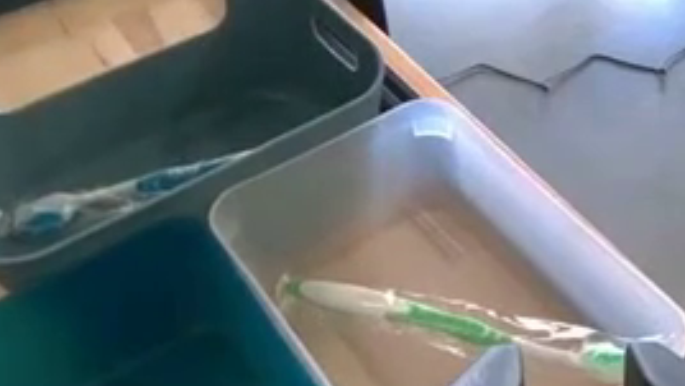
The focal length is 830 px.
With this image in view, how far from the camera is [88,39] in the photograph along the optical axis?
1.956 ft

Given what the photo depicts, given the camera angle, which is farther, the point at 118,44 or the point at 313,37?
the point at 118,44

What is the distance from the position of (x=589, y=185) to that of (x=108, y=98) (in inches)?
50.11

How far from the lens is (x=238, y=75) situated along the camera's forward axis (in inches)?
20.20

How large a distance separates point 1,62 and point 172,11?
0.370 ft

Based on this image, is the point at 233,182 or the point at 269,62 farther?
the point at 269,62

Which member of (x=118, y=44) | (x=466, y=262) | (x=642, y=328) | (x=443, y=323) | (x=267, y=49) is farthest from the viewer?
(x=118, y=44)

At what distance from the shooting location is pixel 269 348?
1.132ft

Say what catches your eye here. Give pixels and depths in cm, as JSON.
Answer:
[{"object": "blue-handled toothbrush", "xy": [93, 198], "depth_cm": 47.0}]

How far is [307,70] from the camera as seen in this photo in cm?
49.3

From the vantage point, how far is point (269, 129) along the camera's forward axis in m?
0.500

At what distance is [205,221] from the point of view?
0.374m

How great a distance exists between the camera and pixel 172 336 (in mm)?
407

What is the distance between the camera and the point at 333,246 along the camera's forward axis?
427mm

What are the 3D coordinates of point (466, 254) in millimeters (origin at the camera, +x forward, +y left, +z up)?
(415, -63, -31)

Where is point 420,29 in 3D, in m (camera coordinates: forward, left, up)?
(2.040, -0.196, 0.400)

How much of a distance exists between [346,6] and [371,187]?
203 millimetres

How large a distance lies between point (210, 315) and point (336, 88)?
0.148m
